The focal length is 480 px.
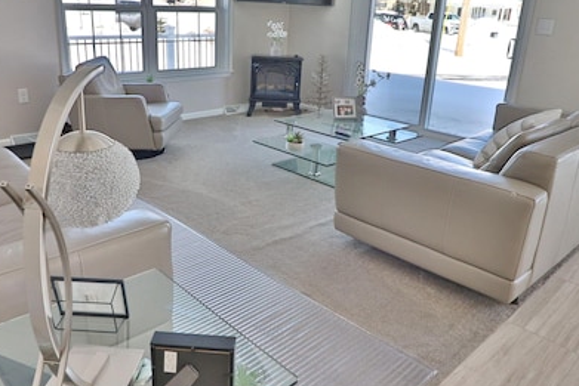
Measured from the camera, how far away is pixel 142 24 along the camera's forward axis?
4948 millimetres

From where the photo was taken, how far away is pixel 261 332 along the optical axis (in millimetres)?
2071

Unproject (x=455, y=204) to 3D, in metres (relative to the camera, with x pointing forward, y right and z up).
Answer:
(2.27, 0.76, -0.05)

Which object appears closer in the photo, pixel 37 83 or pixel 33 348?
pixel 33 348

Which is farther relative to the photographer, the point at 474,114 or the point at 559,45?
the point at 474,114

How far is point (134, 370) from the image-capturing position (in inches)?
45.6

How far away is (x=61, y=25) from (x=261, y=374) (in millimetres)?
4181

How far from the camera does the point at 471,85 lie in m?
4.98

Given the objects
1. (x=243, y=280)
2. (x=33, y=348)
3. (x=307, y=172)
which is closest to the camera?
(x=33, y=348)

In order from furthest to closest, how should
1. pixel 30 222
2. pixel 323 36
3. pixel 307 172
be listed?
pixel 323 36 → pixel 307 172 → pixel 30 222

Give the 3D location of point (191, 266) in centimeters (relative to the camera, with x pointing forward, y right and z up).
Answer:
(254, -52, -39)

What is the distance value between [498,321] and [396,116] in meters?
3.70

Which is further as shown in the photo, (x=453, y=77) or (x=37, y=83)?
(x=453, y=77)

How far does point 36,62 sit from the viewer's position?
423 centimetres

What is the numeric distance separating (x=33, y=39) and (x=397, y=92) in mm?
3809

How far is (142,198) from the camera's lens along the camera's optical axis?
3.31 metres

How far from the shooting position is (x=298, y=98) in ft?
19.5

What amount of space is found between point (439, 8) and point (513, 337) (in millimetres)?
3801

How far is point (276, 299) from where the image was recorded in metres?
2.31

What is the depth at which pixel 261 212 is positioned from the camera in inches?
128

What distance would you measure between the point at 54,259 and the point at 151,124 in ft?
9.26

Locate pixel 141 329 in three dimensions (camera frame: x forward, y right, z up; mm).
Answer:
(1339, -417, -380)

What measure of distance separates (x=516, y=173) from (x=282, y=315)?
122cm
